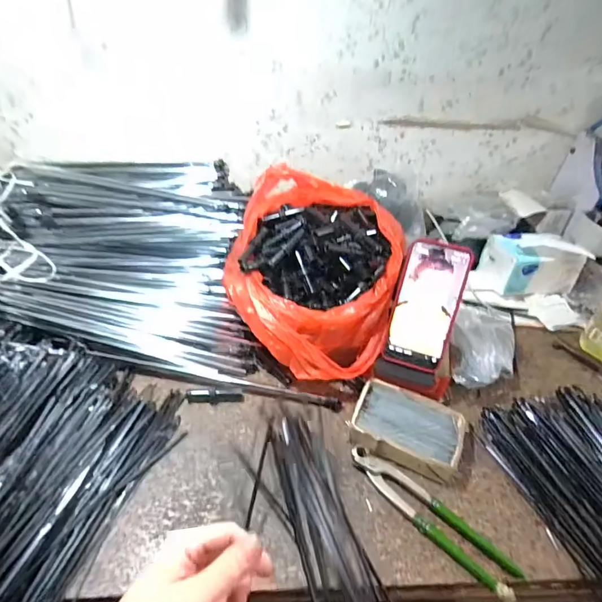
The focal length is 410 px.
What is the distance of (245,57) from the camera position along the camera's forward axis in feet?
2.229

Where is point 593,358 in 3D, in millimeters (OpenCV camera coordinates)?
(472, 93, 659)

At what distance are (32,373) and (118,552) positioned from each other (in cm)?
22.5

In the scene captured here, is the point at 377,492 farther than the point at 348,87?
No

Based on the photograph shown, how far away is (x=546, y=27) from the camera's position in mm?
681

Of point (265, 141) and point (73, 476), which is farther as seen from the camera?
point (265, 141)

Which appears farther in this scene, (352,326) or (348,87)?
(348,87)

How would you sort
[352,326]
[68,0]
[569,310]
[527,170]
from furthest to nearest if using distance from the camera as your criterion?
1. [527,170]
2. [569,310]
3. [68,0]
4. [352,326]

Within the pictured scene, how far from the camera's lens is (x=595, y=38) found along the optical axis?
0.707 m

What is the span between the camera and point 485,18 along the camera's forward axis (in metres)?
0.658

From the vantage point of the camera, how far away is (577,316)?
2.407ft

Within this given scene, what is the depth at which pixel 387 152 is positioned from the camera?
0.804 meters

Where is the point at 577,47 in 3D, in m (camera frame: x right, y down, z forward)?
(0.482, -0.442, 0.711)

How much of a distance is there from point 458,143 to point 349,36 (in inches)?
11.41

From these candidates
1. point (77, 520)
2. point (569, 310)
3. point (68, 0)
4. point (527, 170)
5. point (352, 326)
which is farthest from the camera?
point (527, 170)

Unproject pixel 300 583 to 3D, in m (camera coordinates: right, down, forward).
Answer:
(-0.001, 0.274, 0.396)

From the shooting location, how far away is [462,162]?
0.820 meters

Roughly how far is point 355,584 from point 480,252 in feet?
2.031

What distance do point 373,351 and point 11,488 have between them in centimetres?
43.0

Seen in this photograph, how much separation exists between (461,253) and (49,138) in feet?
2.434

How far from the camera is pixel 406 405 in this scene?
52.9 cm

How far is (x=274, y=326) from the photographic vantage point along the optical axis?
1.749ft

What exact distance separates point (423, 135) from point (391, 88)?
116 millimetres
